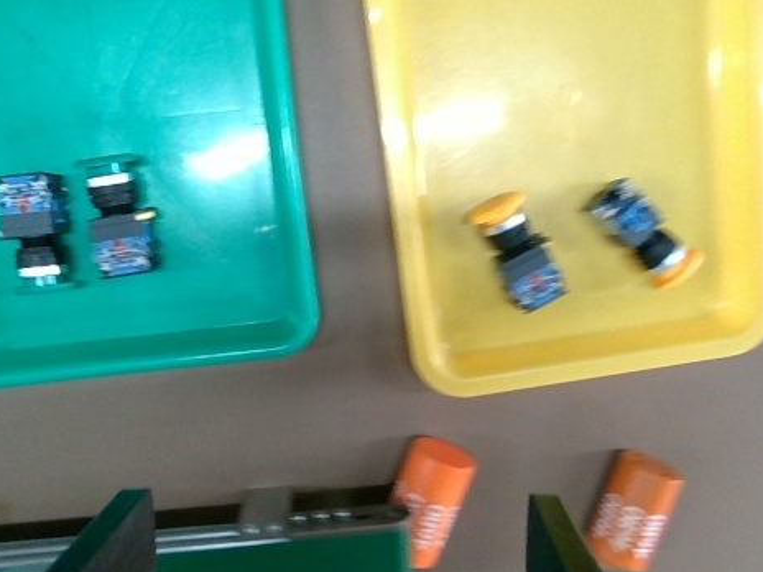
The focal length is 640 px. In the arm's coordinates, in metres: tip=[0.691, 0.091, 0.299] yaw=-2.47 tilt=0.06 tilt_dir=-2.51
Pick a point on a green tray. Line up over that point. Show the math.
Green tray: pixel (58, 25)
Spot straight below the gripper: (345, 313)
Error right in the image ≈ -0.185 m
Error up in the image ≈ 0.197 m
Image right, in the arm's axes = (cos(yaw), sin(yaw)) = (cos(-2.47), sin(-2.47)) = (-0.783, -0.622)
Image up, in the arm's axes = (-sin(yaw), cos(yaw)) = (0.622, -0.783)
Move = error right × image right + error up × image up = -0.185 × (-0.783, -0.622) + 0.197 × (0.622, -0.783) = (0.267, -0.039) m
Goal = tip + move = (0.691, 0.091) + (0.267, -0.039) = (0.958, 0.052) m
Length of the move = √(0.267² + (-0.039)²) = 0.270 m
Lined up already (within 0.02 m)? 0.270 ≥ 0.02, so no
